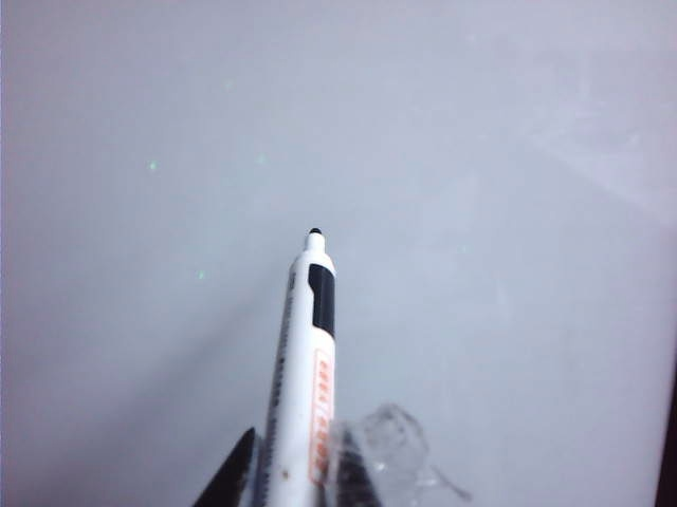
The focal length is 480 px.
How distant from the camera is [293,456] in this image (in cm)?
9.5

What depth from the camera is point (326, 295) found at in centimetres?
14.4

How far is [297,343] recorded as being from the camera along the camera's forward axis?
0.403 ft

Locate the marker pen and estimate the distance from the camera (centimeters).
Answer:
[300, 380], 11.2 centimeters

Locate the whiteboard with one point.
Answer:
(507,211)
